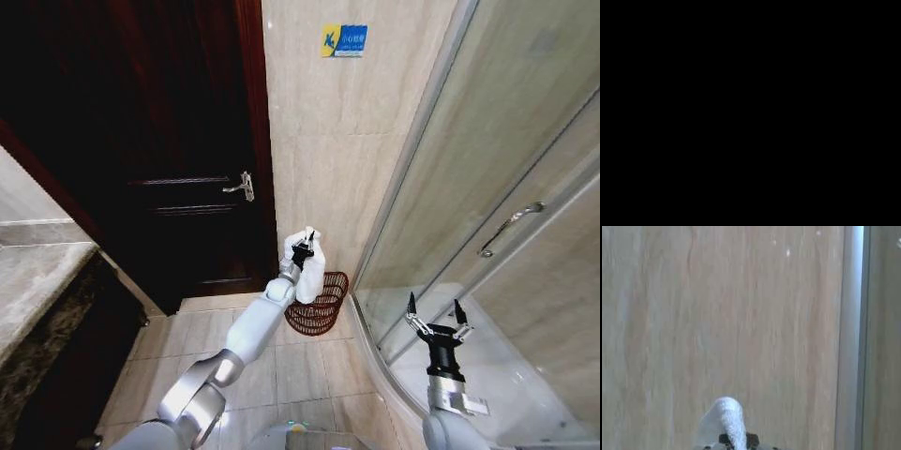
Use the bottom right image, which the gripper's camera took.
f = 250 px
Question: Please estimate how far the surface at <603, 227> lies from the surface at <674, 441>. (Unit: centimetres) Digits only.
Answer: 21.4

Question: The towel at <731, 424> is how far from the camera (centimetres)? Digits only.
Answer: 16.7

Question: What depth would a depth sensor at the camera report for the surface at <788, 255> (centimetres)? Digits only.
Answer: 45.8

